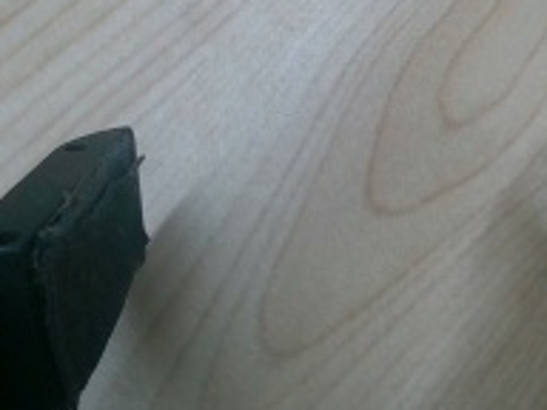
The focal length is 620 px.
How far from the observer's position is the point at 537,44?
4.70 inches

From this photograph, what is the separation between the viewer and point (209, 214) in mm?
111

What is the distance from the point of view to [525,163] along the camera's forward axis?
11.1 cm

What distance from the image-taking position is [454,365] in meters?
0.101

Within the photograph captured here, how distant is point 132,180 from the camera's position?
9.1cm

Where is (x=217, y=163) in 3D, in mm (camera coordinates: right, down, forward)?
(-10, -8, 114)

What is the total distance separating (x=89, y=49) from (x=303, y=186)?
0.168ft

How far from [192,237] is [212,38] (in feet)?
0.135

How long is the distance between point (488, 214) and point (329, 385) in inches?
1.61

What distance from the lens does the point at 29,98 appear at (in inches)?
4.74

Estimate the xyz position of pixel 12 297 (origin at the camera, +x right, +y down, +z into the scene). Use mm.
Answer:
(-27, 10, 66)

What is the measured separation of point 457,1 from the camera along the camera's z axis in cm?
12.4

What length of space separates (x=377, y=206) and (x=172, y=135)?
40 mm

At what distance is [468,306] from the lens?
4.07 inches

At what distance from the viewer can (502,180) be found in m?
0.110

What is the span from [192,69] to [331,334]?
2.24 inches

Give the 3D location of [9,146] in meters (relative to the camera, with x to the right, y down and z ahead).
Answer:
(-0.049, -0.011, 0.117)

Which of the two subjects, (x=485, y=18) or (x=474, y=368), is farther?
(x=485, y=18)

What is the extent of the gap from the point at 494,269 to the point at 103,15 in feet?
0.296

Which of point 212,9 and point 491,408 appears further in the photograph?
point 212,9
